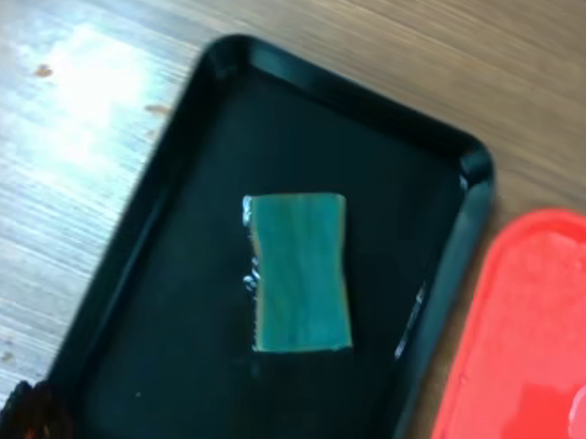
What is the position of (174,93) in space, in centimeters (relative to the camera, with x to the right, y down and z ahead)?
(-7.3, -7.9, 37.5)

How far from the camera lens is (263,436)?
1.160 ft

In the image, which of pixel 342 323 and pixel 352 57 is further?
pixel 352 57

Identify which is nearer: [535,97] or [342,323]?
[342,323]

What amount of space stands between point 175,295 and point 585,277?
0.861 feet

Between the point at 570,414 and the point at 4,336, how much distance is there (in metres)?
0.35

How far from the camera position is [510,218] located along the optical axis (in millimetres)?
368

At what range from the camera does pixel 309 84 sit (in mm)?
371

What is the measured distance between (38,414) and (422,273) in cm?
29.6

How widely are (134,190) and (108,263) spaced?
0.150 feet

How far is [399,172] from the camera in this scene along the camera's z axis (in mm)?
369

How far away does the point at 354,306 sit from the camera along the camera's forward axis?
14.20 inches

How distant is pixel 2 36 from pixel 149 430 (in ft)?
0.84

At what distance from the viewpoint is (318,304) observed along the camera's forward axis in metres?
0.34

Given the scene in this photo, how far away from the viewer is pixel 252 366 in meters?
0.36

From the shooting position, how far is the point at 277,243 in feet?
1.11

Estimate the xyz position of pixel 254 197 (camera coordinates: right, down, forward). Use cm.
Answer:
(-2.1, -1.3, 34.6)

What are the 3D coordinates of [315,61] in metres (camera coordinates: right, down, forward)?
(0.015, -0.102, 0.377)

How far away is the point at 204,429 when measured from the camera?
35.4cm

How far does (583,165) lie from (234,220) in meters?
0.23
